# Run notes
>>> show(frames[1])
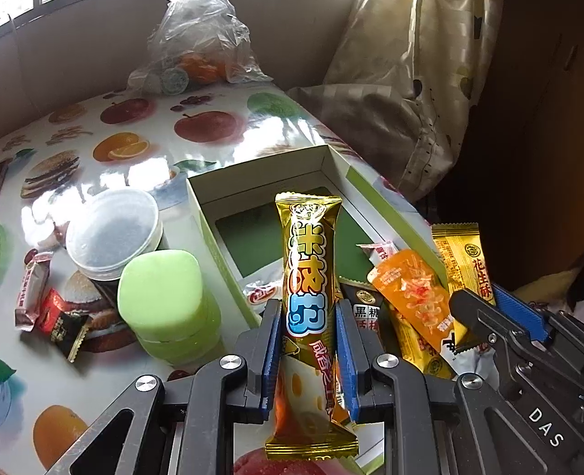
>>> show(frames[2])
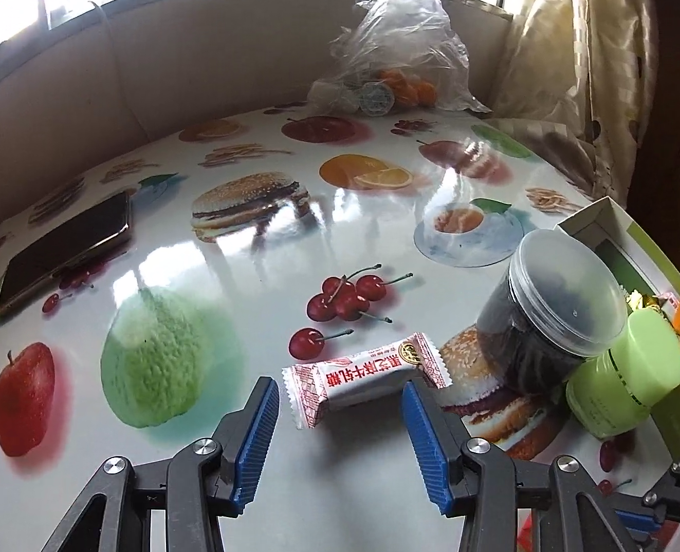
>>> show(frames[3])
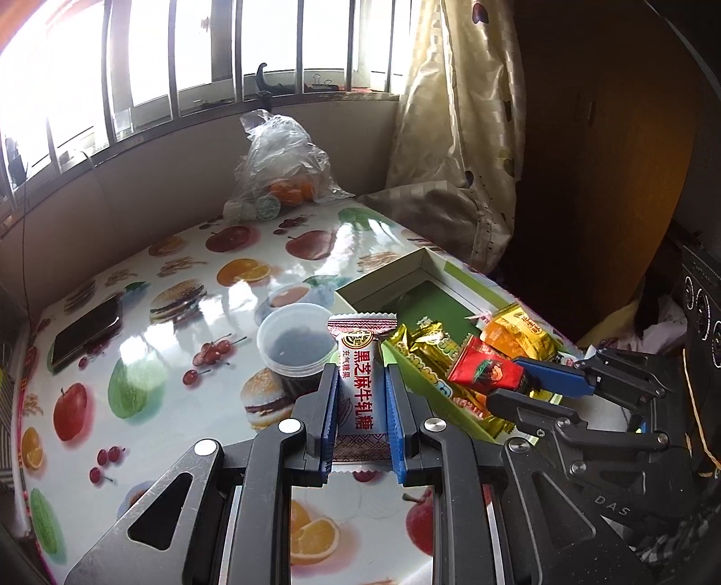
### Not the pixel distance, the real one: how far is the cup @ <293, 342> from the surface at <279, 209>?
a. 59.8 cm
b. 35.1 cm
b

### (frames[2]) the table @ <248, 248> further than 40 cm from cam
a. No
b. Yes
a

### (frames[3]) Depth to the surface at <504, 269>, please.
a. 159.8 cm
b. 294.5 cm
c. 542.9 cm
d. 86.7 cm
d

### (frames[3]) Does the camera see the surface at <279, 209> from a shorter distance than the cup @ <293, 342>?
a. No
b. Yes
a

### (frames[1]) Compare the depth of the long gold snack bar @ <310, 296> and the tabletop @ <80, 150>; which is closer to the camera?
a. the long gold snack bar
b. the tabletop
a

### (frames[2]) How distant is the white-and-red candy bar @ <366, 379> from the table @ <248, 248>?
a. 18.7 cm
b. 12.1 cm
b

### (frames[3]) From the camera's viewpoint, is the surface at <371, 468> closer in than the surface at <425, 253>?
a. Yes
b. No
a

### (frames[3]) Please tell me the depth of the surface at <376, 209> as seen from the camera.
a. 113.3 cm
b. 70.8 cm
b

